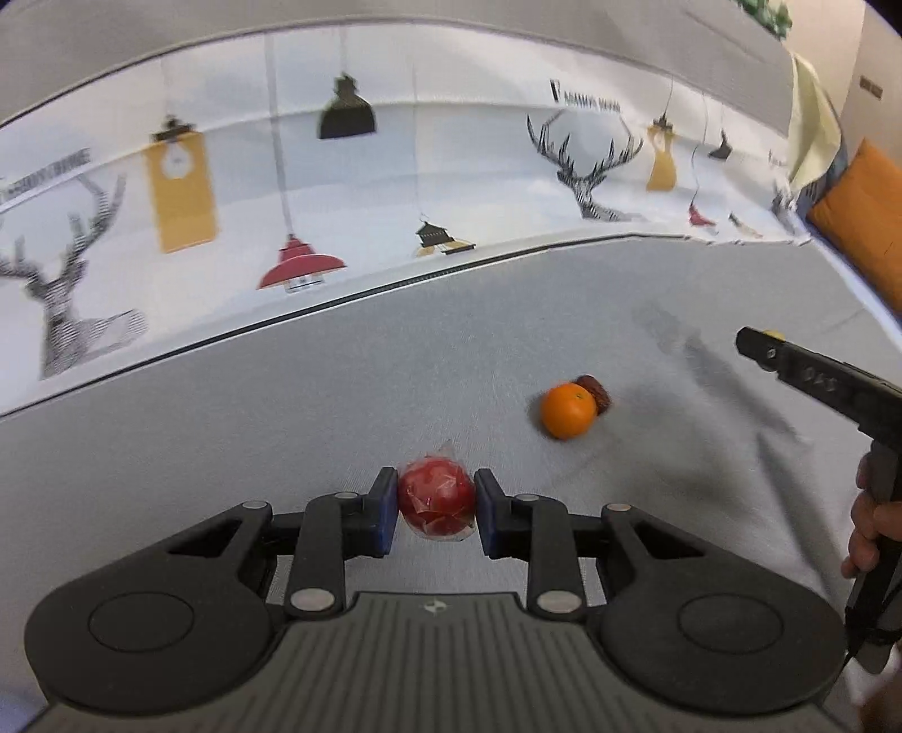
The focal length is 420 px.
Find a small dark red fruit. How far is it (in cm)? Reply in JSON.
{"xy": [598, 388], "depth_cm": 28.7}
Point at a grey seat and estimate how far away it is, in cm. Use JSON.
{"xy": [282, 396], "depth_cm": 27.6}
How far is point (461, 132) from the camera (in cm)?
39.0
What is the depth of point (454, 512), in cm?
13.0
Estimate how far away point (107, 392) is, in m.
0.26
